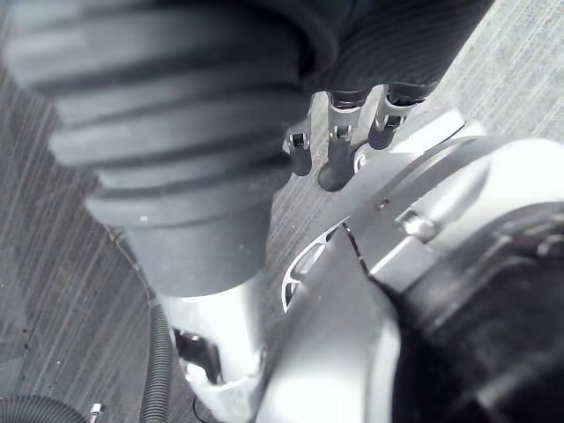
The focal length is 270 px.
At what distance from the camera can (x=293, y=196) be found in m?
0.637

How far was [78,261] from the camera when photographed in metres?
0.752

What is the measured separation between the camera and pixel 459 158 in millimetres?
67

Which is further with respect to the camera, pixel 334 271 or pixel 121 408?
pixel 121 408

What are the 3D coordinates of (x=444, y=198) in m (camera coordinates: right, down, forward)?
(0.040, -0.006, 0.062)

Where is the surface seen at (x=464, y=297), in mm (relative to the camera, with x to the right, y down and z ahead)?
(37, 15, 53)

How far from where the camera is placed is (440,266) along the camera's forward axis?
2.42 inches

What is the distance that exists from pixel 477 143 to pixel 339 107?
9.4 cm

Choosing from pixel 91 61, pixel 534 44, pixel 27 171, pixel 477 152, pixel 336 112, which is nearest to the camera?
pixel 91 61

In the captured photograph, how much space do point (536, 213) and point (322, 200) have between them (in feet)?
1.908

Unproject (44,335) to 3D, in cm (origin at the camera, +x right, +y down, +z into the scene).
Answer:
(-72.4, 35.4, 82.5)

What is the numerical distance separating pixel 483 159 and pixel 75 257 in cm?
93.2

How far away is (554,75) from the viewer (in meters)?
0.483

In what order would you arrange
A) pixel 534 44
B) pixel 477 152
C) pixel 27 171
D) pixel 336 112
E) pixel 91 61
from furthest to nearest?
pixel 27 171
pixel 534 44
pixel 336 112
pixel 477 152
pixel 91 61

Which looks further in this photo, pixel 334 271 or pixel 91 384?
pixel 91 384

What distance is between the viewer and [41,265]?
0.779 meters

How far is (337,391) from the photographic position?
5.0 centimetres

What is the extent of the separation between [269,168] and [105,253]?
0.833 meters

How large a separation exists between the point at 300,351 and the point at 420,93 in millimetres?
106

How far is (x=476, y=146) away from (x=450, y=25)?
0.029 m

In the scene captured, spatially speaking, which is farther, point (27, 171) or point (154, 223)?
point (27, 171)

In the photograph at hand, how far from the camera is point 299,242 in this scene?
0.657 metres

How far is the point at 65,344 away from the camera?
816 millimetres
